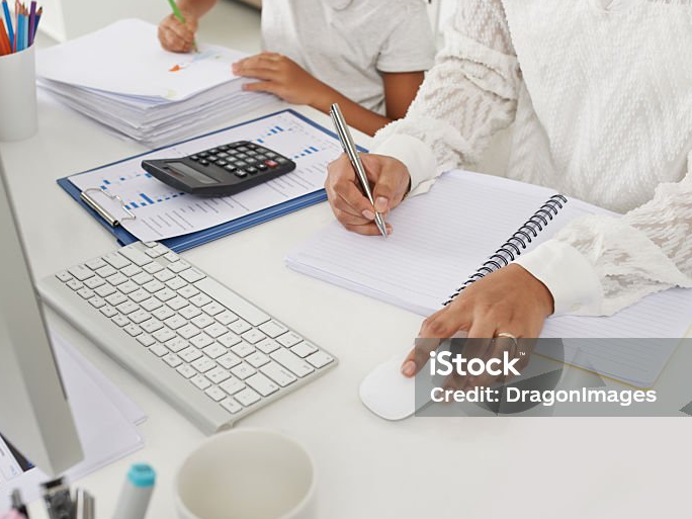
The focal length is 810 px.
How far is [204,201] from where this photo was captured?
3.14 feet

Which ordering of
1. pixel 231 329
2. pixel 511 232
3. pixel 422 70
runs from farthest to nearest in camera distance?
pixel 422 70, pixel 511 232, pixel 231 329

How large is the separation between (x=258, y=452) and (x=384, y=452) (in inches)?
6.4

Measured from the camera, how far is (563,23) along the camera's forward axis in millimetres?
1046

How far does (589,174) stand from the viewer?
3.66ft

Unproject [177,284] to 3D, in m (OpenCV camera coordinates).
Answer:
(-0.17, 0.02, 0.79)

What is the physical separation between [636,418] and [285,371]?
0.95ft

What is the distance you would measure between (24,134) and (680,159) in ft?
2.86

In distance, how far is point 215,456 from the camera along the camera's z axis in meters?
0.48

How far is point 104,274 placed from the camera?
808 millimetres

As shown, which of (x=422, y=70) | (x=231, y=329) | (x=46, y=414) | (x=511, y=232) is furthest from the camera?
(x=422, y=70)

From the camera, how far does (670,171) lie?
1.04m

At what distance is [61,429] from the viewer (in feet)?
1.46

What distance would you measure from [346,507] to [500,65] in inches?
29.6

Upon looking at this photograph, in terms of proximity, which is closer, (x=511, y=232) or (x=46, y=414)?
(x=46, y=414)

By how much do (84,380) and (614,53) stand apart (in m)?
0.75

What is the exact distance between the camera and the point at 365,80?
1545 millimetres

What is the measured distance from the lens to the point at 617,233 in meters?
0.81

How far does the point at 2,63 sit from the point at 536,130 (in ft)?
2.45

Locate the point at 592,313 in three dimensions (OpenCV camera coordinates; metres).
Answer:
(0.23, 0.05, 0.78)

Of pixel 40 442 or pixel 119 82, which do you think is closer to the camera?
pixel 40 442

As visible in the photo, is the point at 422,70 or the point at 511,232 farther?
the point at 422,70

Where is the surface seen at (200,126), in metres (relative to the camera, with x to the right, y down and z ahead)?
(-0.21, -0.19, 1.16)
